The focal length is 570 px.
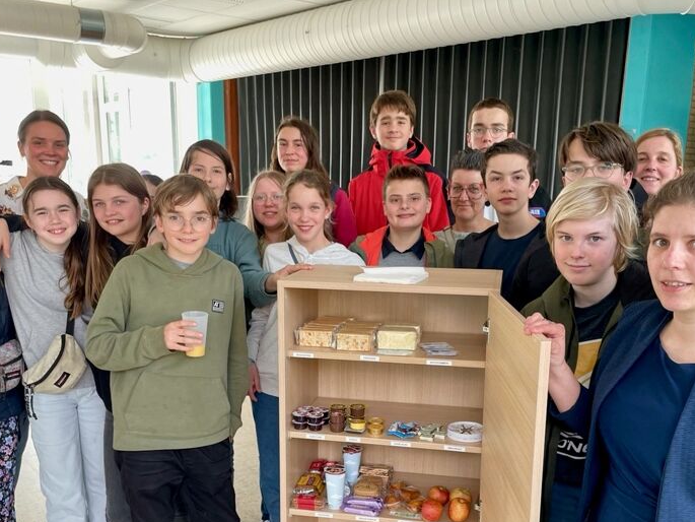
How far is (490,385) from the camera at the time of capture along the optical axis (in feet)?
5.64

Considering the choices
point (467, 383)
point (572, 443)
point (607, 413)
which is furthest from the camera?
point (467, 383)

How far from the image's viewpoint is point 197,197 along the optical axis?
1927mm

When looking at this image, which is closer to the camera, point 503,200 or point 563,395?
point 563,395

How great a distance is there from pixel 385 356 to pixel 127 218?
112 centimetres

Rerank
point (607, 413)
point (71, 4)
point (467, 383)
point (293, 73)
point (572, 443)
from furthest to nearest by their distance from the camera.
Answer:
point (293, 73)
point (71, 4)
point (467, 383)
point (572, 443)
point (607, 413)

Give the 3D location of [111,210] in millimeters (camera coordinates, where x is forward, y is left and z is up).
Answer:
(2158, 884, 189)

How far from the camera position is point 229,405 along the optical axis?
200cm

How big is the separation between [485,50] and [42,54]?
5295mm

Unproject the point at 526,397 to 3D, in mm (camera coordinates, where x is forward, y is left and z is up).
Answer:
(1234, -386, -294)

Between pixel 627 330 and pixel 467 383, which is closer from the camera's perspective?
pixel 627 330

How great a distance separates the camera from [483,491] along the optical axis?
6.11 feet

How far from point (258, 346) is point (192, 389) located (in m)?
0.45

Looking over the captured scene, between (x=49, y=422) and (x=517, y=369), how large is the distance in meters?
1.69

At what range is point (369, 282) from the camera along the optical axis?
1.80 metres

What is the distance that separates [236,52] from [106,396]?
5861mm

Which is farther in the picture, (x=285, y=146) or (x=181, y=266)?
(x=285, y=146)

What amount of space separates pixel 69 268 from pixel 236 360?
2.35 feet

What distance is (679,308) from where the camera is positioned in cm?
111

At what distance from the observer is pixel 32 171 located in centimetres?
278

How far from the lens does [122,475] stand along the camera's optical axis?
192 centimetres

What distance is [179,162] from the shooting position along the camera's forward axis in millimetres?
9135

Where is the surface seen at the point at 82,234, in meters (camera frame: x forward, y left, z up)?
(2.24, 1.02, 0.10)
